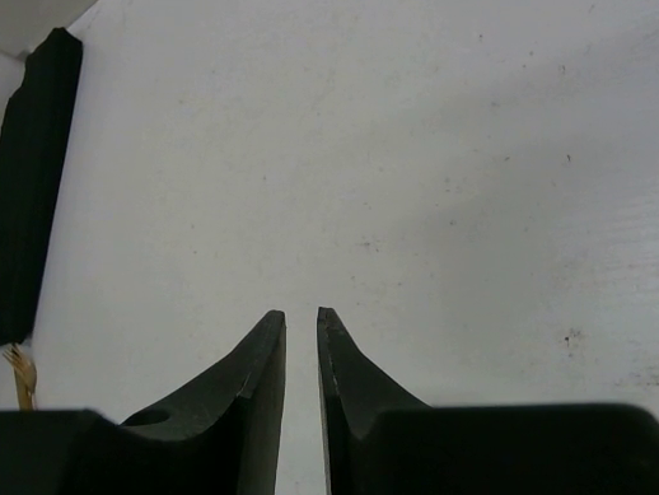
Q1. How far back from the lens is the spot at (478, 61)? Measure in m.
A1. 0.264 m.

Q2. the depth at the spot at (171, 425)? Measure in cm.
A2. 6.8 cm.

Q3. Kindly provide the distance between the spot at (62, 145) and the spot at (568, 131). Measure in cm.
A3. 56.4 cm.

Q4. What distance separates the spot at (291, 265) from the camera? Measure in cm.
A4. 31.8 cm.

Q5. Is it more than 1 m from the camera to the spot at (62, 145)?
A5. No.

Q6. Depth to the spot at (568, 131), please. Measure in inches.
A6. 9.0 in.

